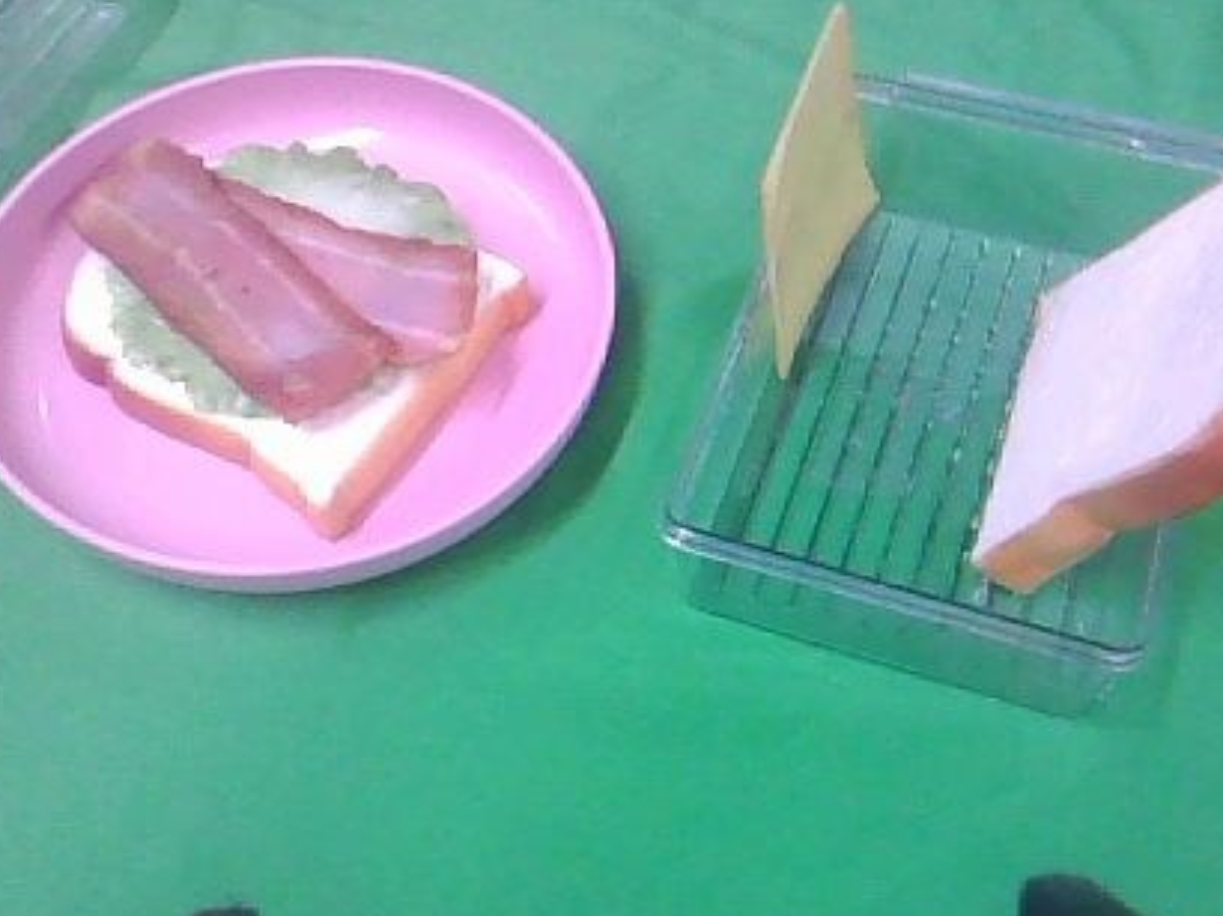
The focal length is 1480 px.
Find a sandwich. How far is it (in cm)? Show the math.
Position in the image: (287, 305)
Edge pixels: (113, 162), (435, 427)
Span in the image = √((435 - 113)² + (427 - 162)²) = 417 px
Physical span ≈ 14.1 cm
Distance from the camera = focal length × physical span / span in the image = 1480 × 14.1 / 417 = 50.0 cm
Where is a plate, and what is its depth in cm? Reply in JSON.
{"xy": [141, 496], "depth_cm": 45.6}
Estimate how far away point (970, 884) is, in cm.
39.7
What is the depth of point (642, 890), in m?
0.398
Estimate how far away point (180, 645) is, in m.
0.436
